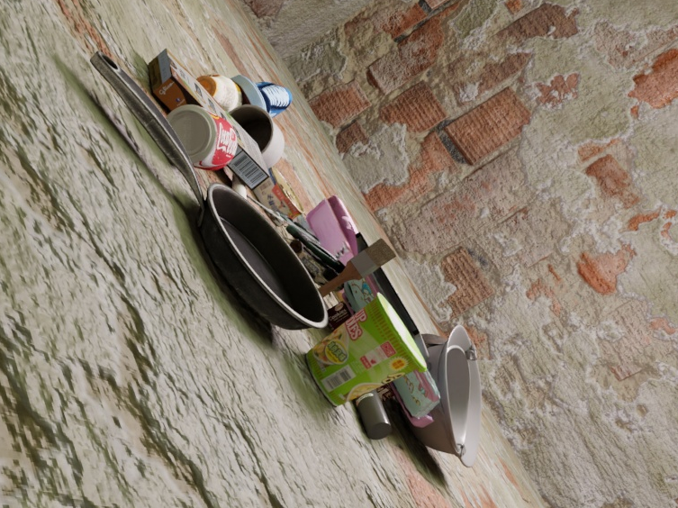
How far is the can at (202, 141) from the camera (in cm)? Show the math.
Edge pixels: (185, 104), (221, 169)
Physical span ≈ 8.2 cm
Span in pixels = √((221 - 185)² + (169 - 104)²) = 74 px
Focal length ≈ 830 px
Depth = focal length · physical span / span in pixels = 830 · 8.2 / 74 = 92.0 cm
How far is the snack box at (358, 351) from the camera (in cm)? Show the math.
Edge pixels: (375, 299), (348, 400)
Physical span ≈ 14.4 cm
Span in pixels = √((375 - 348)² + (400 - 299)²) = 105 px
Depth = focal length · physical span / span in pixels = 830 · 14.4 / 105 = 113.8 cm
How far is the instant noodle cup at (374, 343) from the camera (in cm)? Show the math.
Edge pixels: (318, 387), (406, 328)
Physical span ≈ 11.8 cm
Span in pixels = √((406 - 318)² + (387 - 328)²) = 106 px
Depth = focal length · physical span / span in pixels = 830 · 11.8 / 106 = 92.4 cm
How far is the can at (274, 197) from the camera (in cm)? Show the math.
Edge pixels: (268, 176), (302, 216)
Physical span ≈ 7.9 cm
Span in pixels = √((302 - 268)² + (216 - 176)²) = 52 px
Depth = focal length · physical span / span in pixels = 830 · 7.9 / 52 = 126.1 cm
